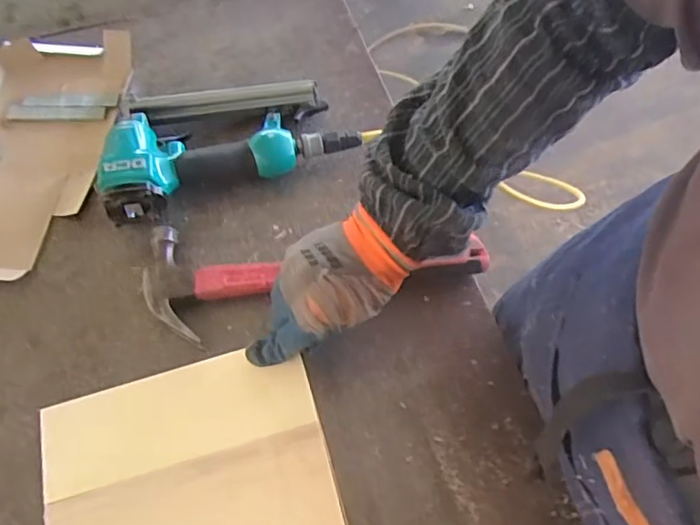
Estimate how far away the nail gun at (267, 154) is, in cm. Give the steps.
Edges: (96, 192), (324, 102)
Real size ≈ 26.1 cm
Apparent size = √((324 - 96)² + (192 - 102)²) = 245 px
Focal length ≈ 600 px
Depth = focal length · real size / apparent size = 600 · 26.1 / 245 = 63.9 cm
